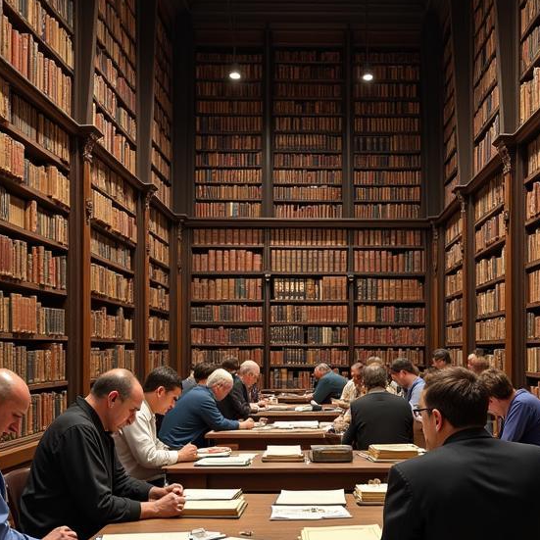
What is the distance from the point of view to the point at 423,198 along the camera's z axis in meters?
13.5

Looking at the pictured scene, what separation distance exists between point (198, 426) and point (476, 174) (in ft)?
14.5

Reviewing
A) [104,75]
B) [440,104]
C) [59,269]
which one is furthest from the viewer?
[440,104]

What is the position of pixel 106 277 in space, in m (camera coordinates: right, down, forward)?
(-1.48, 0.07, 9.58)

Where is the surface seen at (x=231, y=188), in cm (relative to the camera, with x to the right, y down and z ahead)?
(-50, -106, 1368)

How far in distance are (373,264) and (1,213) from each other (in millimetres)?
7700

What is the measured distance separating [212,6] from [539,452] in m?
11.6

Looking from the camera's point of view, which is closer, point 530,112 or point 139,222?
point 530,112

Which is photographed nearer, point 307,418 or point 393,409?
point 393,409

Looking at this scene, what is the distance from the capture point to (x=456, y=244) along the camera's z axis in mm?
12070

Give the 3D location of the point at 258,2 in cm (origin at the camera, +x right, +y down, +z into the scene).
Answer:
(-15, -346, 1346)

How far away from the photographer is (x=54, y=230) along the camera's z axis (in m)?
7.86

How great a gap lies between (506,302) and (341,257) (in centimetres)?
494

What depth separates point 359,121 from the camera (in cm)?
1374

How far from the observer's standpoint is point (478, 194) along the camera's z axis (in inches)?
421

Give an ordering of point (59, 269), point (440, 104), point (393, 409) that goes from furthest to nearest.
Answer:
point (440, 104) > point (59, 269) > point (393, 409)

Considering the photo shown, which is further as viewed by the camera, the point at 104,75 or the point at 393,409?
the point at 104,75

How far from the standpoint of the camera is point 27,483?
159 inches

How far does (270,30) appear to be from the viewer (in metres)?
13.6

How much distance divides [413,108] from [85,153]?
639 centimetres

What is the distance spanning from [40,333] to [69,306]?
795 mm

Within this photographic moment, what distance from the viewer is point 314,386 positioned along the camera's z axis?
13321 millimetres

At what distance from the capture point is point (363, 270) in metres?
13.6
